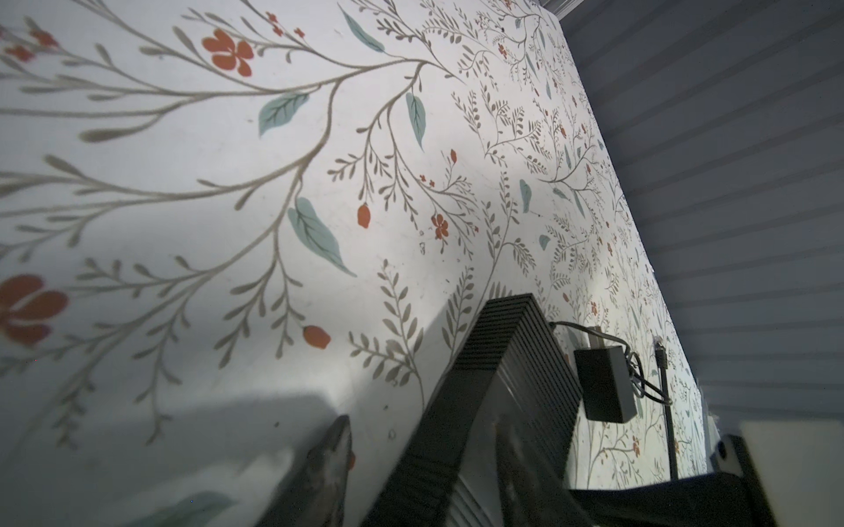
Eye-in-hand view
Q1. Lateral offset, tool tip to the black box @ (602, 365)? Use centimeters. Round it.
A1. Right: 14cm

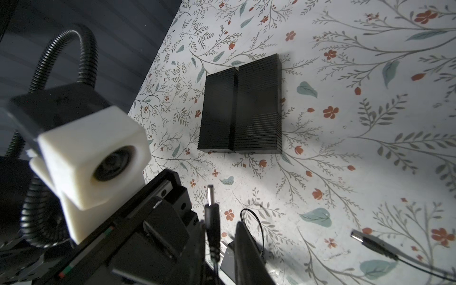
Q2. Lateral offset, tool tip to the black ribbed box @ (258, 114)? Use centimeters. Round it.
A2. Right: 6cm

